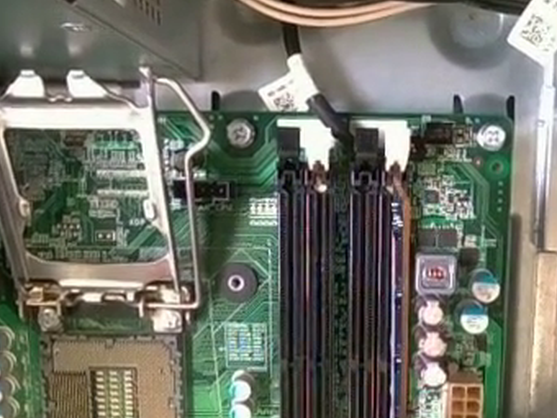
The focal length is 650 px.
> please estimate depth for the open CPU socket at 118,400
199 mm
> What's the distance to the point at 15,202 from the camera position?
185 mm
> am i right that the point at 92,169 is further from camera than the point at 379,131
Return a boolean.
true
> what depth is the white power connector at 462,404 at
179 mm
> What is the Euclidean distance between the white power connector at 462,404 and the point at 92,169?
127 mm
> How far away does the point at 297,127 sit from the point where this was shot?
187 mm
